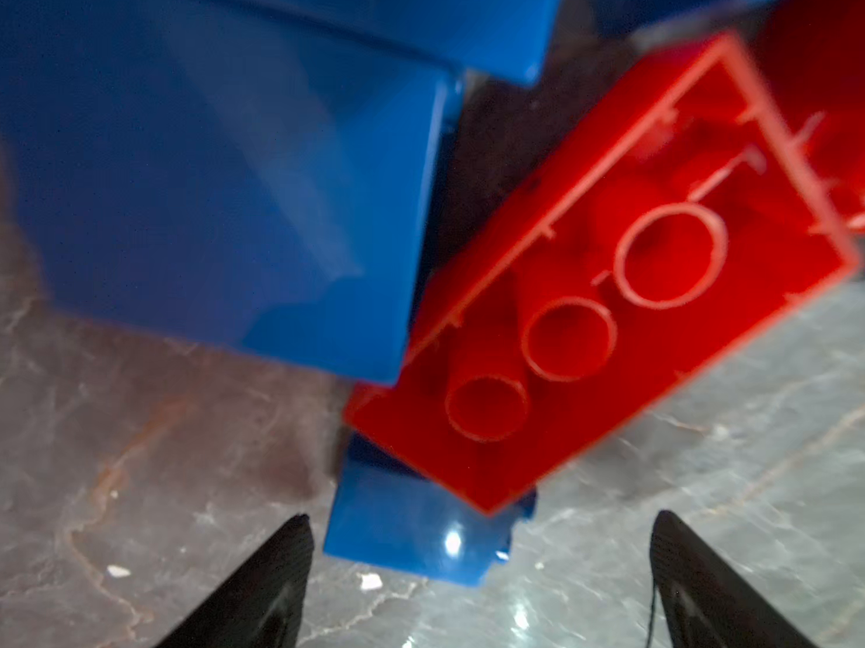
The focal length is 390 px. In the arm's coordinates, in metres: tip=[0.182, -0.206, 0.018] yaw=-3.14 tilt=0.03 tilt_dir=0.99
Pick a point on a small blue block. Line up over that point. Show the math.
Small blue block: at (409, 533)
Going straight down, the gripper lands at: (481, 532)
Offset right in the image ≈ -0.015 m
Offset up in the image ≈ 0.009 m
Image right, in the arm's axes = (cos(yaw), sin(yaw)) = (cos(-3.14), sin(-3.14)) = (-1.000, -0.002)
Image up, in the arm's axes = (-sin(yaw), cos(yaw)) = (0.002, -1.000)
Move = offset right · image right + offset up · image up = -0.015 · (-1.000, -0.002) + 0.009 · (0.002, -1.000) = (0.015, -0.009) m
Target = tip + move = (0.182, -0.206) + (0.015, -0.009) = (0.197, -0.215) m
Length of the move = √(0.015² + (-0.009)²) = 0.017 m
Lined up before the move (within 0.02 m)? 0.017 < 0.02, so yes
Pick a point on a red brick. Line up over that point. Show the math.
Red brick: at (622, 280)
Going straight down, the gripper lands at: (481, 532)
Offset right in the image ≈ 0.019 m
Offset up in the image ≈ 0.069 m
Image right, in the arm's axes = (cos(yaw), sin(yaw)) = (cos(-3.14), sin(-3.14)) = (-1.000, -0.002)
Image up, in the arm's axes = (-sin(yaw), cos(yaw)) = (0.002, -1.000)
Move = offset right · image right + offset up · image up = 0.019 · (-1.000, -0.002) + 0.069 · (0.002, -1.000) = (-0.019, -0.069) m
Target = tip + move = (0.182, -0.206) + (-0.019, -0.069) = (0.163, -0.275) m
Length of the move = √((-0.019)² + (-0.069)²) = 0.072 m
Lined up before the move (within 0.02 m)? 0.072 ≥ 0.02, so no
